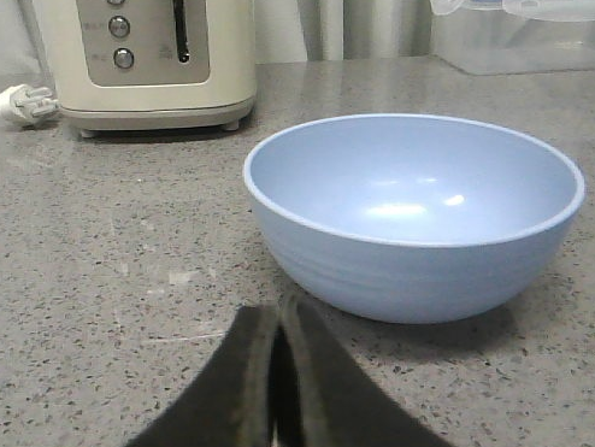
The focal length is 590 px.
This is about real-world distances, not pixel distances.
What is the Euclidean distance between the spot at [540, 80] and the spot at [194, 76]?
~35.1 cm
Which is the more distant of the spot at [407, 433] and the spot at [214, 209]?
The spot at [214, 209]
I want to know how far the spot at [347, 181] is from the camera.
~30.3 cm
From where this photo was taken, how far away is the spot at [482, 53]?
~58.3 cm
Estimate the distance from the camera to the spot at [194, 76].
~41.0 cm
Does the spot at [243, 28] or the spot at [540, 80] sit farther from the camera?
The spot at [540, 80]
